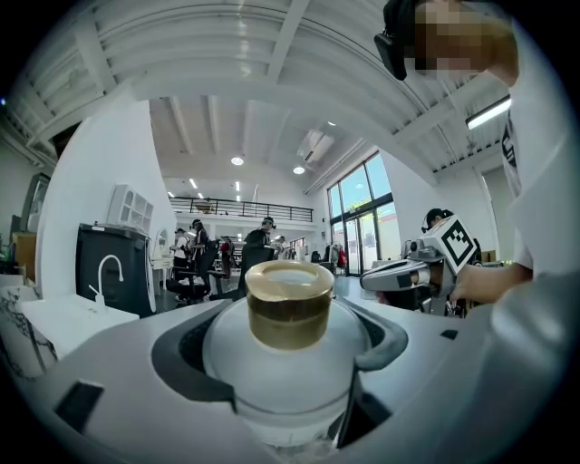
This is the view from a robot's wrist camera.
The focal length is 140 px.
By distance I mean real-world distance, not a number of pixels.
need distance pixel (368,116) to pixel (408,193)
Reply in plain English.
The direct distance between pixel (368,116) and pixel (408,193) works out to 2.63 meters.
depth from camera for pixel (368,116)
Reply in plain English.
Looking through the camera, pixel (368,116) is about 1.26 meters away.
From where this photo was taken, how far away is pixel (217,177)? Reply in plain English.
Judging by eye, pixel (217,177) is 5.77 meters from the camera.
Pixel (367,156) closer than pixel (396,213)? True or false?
False
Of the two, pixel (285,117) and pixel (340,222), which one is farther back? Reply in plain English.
Depth comparison of pixel (285,117) and pixel (340,222): the farther is pixel (340,222).
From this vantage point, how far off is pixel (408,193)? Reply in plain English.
The scene depth at pixel (408,193) is 2.76 meters.
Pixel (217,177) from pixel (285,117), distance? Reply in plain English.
The actual distance between pixel (217,177) and pixel (285,117) is close to 3.98 meters.
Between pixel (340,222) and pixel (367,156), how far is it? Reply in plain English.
Pixel (340,222) lies at a distance from pixel (367,156) of about 2.89 meters.
